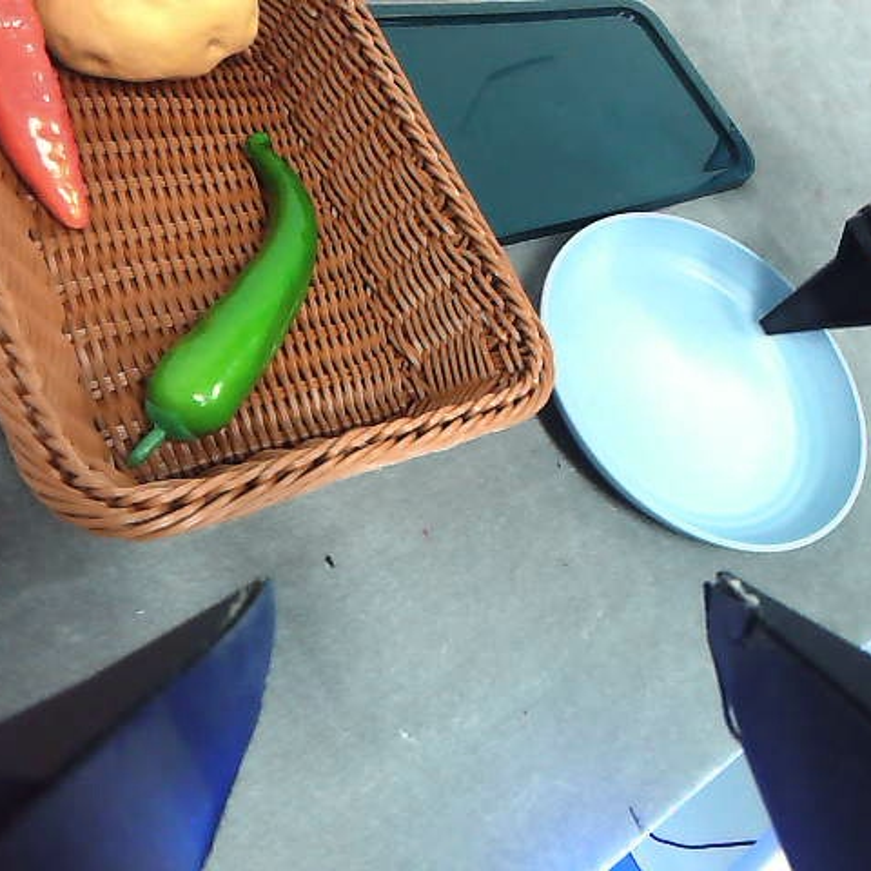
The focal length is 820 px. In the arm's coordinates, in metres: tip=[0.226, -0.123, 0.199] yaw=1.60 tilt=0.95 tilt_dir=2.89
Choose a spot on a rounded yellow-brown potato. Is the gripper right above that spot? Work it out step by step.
Rounded yellow-brown potato: at (137, 40)
Spot straight below the gripper: (294, 781)
Error right in the picture ≈ -0.105 m
Error up in the picture ≈ 0.265 m
Picture right, in the arm's axes = (cos(yaw), sin(yaw)) = (cos(1.60), sin(1.60)) = (-0.029, 1.000)
Picture up, in the arm's axes = (-sin(yaw), cos(yaw)) = (-1.000, -0.029)
Move = error right * picture right + error up * picture up = -0.105 * (-0.029, 1.000) + 0.265 * (-1.000, -0.029) = (-0.262, -0.113) m
Target = tip + move = (0.226, -0.123) + (-0.262, -0.113) = (-0.036, -0.236) m
Distance to move = sqrt((-0.262)^2 + (-0.113)^2) = 0.285 m
Lined up (within 0.02 m)? 0.285 >= 0.02, so no
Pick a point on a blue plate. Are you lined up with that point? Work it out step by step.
Blue plate: at (724, 427)
Spot straight below the gripper: (294, 781)
Error right in the picture ≈ 0.206 m
Error up in the picture ≈ 0.186 m
Picture right, in the arm's axes = (cos(yaw), sin(yaw)) = (cos(1.60), sin(1.60)) = (-0.029, 1.000)
Picture up, in the arm's axes = (-sin(yaw), cos(yaw)) = (-1.000, -0.029)
Move = error right * picture right + error up * picture up = 0.206 * (-0.029, 1.000) + 0.186 * (-1.000, -0.029) = (-0.192, 0.201) m
Target = tip + move = (0.226, -0.123) + (-0.192, 0.201) = (0.034, 0.078) m
Distance to move = sqrt((-0.192)^2 + 0.201^2) = 0.278 m
Lined up (within 0.02 m)? 0.278 >= 0.02, so no
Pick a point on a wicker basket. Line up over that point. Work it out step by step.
Wicker basket: at (414, 354)
Spot straight below the gripper: (294, 781)
Error right in the picture ≈ 0.028 m
Error up in the picture ≈ 0.174 m
Picture right, in the arm's axes = (cos(yaw), sin(yaw)) = (cos(1.60), sin(1.60)) = (-0.029, 1.000)
Picture up, in the arm's axes = (-sin(yaw), cos(yaw)) = (-1.000, -0.029)
Move = error right * picture right + error up * picture up = 0.028 * (-0.029, 1.000) + 0.174 * (-1.000, -0.029) = (-0.175, 0.023) m
Target = tip + move = (0.226, -0.123) + (-0.175, 0.023) = (0.051, -0.100) m
Distance to move = sqrt((-0.175)^2 + 0.023^2) = 0.177 m
Lined up before the move (within 0.02 m)? 0.177 >= 0.02, so no
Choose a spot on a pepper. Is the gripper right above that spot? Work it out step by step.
Pepper: at (200, 381)
Spot straight below the gripper: (294, 781)
Error right in the picture ≈ -0.056 m
Error up in the picture ≈ 0.120 m
Picture right, in the arm's axes = (cos(yaw), sin(yaw)) = (cos(1.60), sin(1.60)) = (-0.029, 1.000)
Picture up, in the arm's axes = (-sin(yaw), cos(yaw)) = (-1.000, -0.029)
Move = error right * picture right + error up * picture up = -0.056 * (-0.029, 1.000) + 0.120 * (-1.000, -0.029) = (-0.118, -0.059) m
Target = tip + move = (0.226, -0.123) + (-0.118, -0.059) = (0.108, -0.182) m
Distance to move = sqrt((-0.118)^2 + (-0.059)^2) = 0.132 m
Lined up (within 0.02 m)? 0.132 >= 0.02, so no
